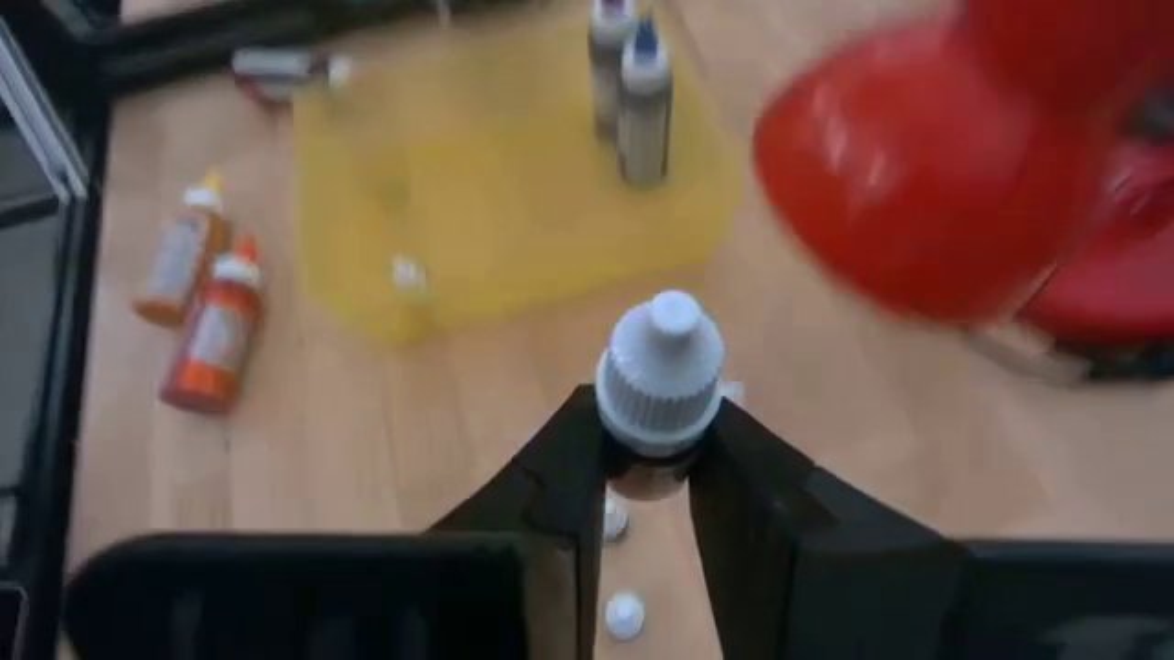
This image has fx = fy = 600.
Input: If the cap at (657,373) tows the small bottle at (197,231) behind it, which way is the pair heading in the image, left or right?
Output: Right
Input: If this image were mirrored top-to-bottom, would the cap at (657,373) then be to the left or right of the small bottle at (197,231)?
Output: Right
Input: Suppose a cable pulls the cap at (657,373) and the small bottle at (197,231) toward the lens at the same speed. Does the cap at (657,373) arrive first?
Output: Yes
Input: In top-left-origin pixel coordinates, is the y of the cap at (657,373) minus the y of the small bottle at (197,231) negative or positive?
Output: Positive
